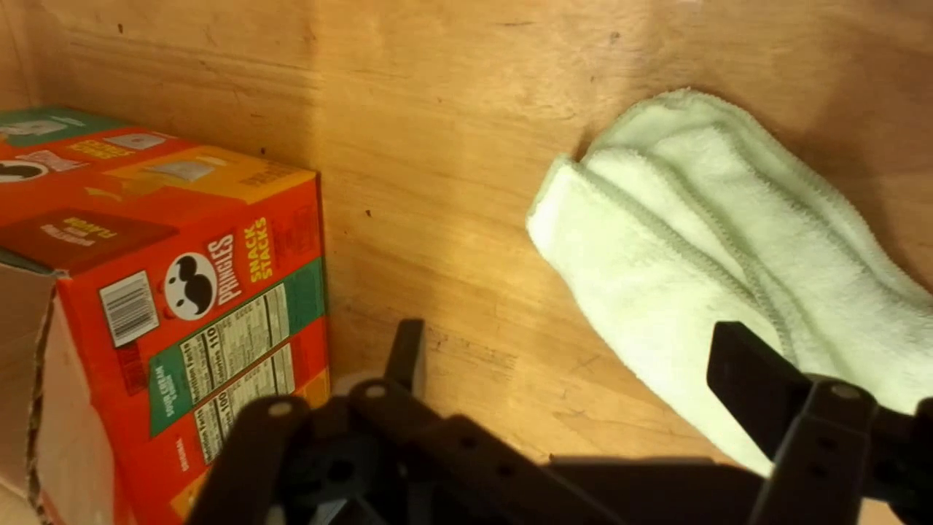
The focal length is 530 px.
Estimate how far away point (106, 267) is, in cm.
24.6
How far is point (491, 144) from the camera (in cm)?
30.6
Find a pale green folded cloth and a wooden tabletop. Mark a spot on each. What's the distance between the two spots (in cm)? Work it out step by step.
Pale green folded cloth: pixel (721, 269), depth ≈ 23.5 cm
Wooden tabletop: pixel (436, 146), depth ≈ 32.2 cm
Difference across the image ≈ 15.0 cm
Depth difference = 32.2 - 23.5 = 8.7 cm
Distance = √(difference across the image² + depth difference²) = √(15.0² + 8.7²) = 17.3 cm
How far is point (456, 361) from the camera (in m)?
0.383
